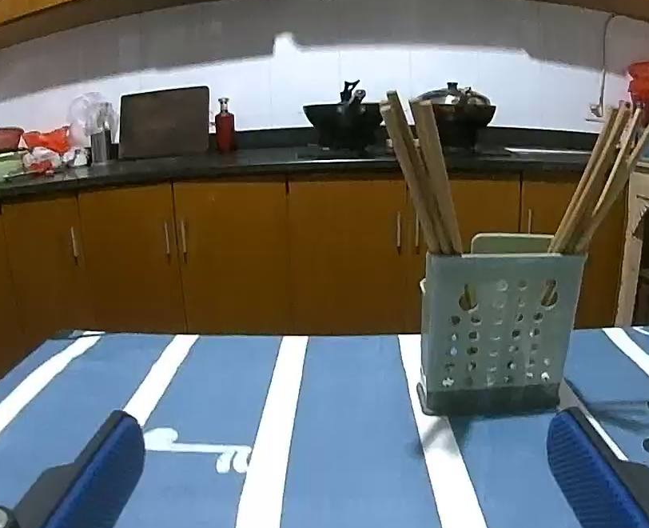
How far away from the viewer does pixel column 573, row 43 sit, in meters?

1.891 m

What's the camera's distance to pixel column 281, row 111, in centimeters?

205.0 cm

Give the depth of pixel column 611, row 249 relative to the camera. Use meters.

1.545 m

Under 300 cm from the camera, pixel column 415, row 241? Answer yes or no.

yes

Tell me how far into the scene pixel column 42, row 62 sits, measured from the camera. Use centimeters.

202.3 cm

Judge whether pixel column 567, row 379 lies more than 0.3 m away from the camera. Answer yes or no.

yes

